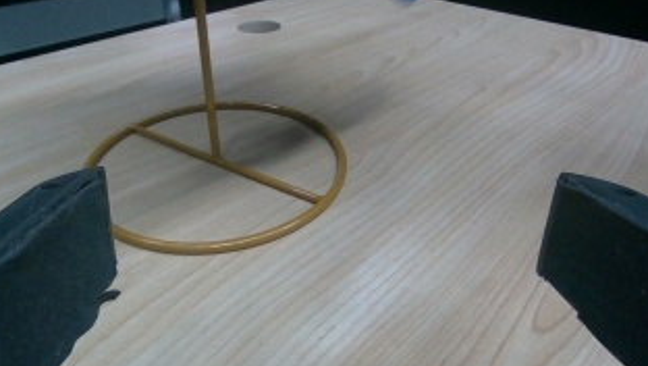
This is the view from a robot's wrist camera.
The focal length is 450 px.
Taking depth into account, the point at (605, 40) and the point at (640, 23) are 70.7 centimetres apart.
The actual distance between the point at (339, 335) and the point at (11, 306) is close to 14.0 centimetres.
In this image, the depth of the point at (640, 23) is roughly 103.9 centimetres.
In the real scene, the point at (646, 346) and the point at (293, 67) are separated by 36.8 centimetres, point to point.
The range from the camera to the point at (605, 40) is 49.0 centimetres.
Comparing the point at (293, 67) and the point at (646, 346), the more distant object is the point at (293, 67).
